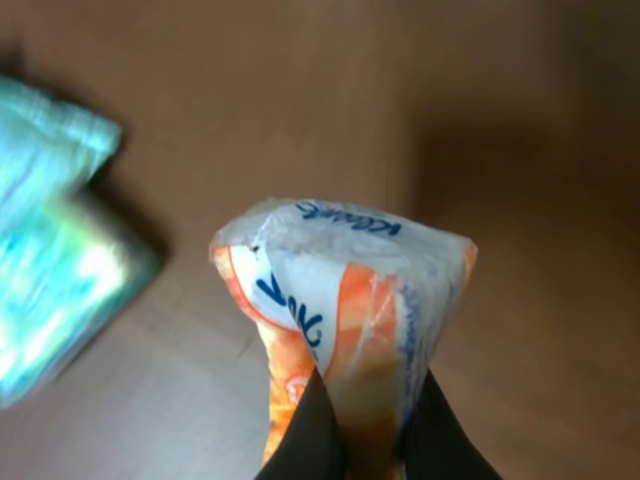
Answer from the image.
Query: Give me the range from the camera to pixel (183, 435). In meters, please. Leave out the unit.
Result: 0.206
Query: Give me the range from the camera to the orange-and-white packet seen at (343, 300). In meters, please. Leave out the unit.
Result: 0.064
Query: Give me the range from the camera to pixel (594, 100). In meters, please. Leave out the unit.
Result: 0.185
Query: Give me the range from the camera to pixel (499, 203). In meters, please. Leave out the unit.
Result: 0.190
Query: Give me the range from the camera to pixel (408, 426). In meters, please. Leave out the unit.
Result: 0.066
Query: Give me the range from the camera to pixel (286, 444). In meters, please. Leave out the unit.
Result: 0.063
